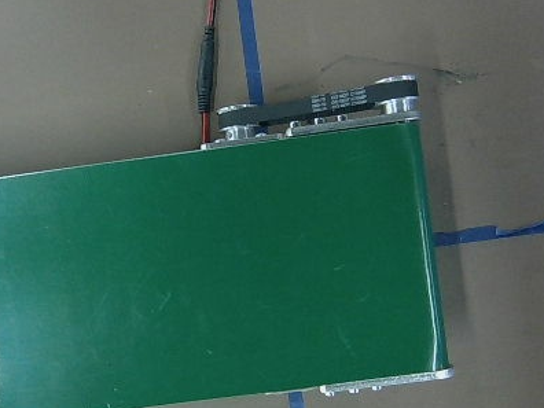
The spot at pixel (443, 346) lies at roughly 382 millimetres from the camera.
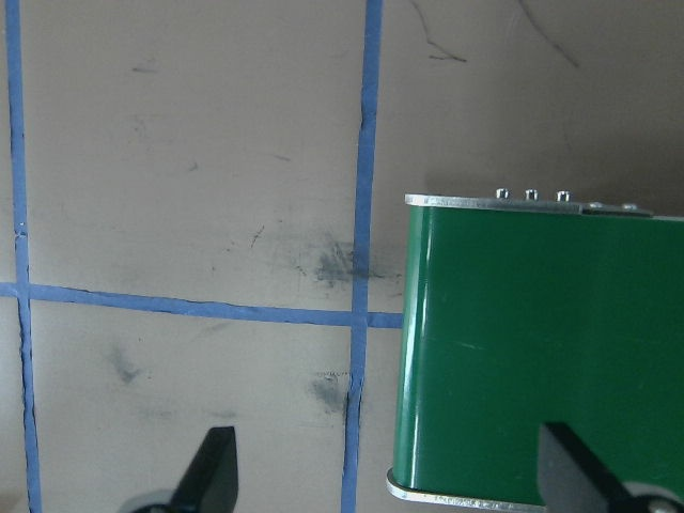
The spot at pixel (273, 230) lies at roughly 325 millimetres from the camera.
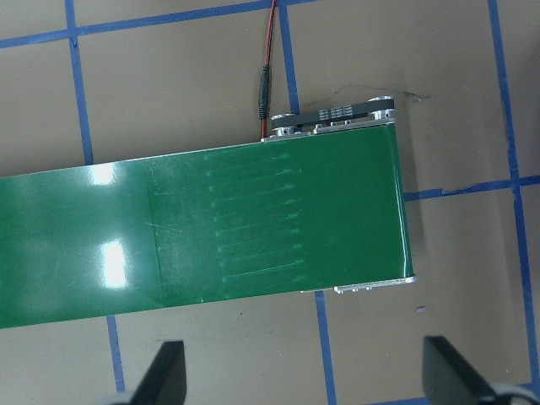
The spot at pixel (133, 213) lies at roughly 378 millimetres from the camera.
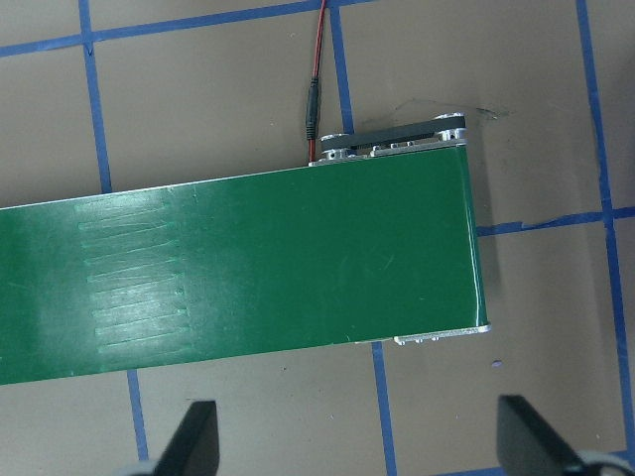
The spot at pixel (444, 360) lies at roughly 444 millimetres from the camera.
